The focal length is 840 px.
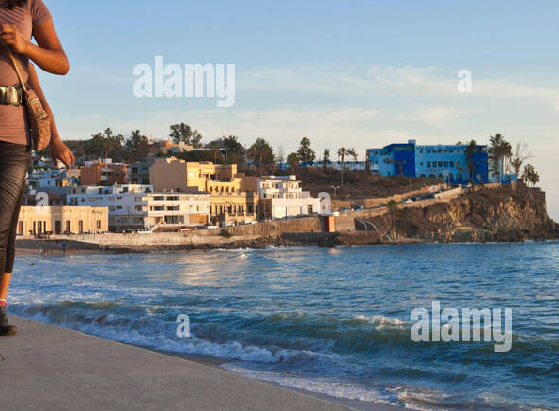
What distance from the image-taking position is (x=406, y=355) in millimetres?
13371

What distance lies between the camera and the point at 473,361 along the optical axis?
1299cm

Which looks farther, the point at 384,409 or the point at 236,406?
the point at 384,409

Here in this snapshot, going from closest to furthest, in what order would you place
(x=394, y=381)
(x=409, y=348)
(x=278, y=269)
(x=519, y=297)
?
(x=394, y=381)
(x=409, y=348)
(x=519, y=297)
(x=278, y=269)

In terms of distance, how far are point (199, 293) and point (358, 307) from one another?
7340 millimetres

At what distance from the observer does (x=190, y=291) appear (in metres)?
33.3

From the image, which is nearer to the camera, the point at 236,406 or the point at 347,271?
the point at 236,406

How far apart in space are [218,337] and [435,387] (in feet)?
17.0

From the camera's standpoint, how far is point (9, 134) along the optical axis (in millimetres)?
4011

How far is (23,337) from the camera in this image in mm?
4994

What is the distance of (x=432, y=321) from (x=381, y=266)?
46752 millimetres

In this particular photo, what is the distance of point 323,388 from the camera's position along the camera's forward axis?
10077 millimetres

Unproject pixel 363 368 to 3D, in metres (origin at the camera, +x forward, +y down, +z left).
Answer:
(12.26, 2.25, -1.14)

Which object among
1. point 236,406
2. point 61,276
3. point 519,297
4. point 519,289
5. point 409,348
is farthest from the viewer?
point 61,276

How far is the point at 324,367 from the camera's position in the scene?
481 inches

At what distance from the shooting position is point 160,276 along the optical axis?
51254 millimetres

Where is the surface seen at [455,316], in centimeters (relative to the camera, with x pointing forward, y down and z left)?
(2229, 275, -437)

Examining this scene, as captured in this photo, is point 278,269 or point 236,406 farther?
point 278,269

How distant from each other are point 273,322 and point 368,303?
10870 millimetres

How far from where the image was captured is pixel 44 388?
3352mm

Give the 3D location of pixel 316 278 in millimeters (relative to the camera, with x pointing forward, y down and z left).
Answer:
(46996, 3935, -1914)

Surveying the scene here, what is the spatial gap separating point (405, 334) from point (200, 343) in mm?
3608

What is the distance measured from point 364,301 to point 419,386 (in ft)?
59.0
